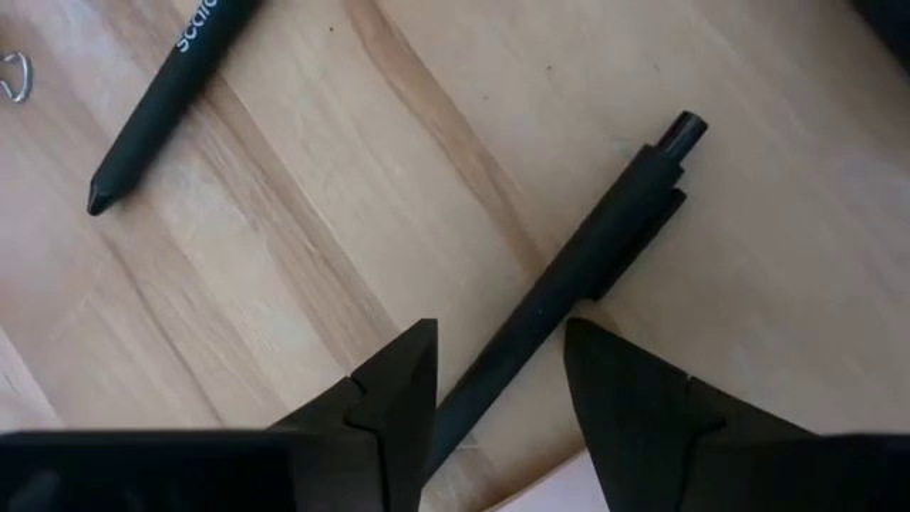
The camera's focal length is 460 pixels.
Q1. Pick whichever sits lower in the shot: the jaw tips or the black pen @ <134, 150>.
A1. the jaw tips

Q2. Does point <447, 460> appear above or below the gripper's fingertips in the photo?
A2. below

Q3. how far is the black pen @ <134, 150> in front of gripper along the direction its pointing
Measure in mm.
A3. 32

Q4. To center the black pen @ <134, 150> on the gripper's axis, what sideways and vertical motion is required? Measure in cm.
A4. left by 10.0; up by 3.9

